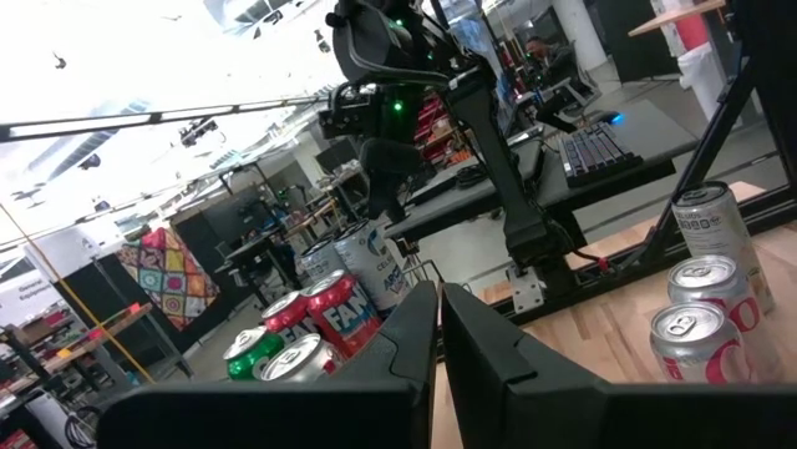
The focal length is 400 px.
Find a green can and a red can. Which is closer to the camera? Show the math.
Green can: pixel (255, 347), depth ≈ 41.5 cm
Red can: pixel (341, 309), depth ≈ 46.1 cm
Depths: 41.5 < 46.1
Answer: green can
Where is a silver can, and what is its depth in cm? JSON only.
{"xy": [695, 341], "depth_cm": 31.8}
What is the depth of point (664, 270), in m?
0.61
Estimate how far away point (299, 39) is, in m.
4.62
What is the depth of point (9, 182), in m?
3.72
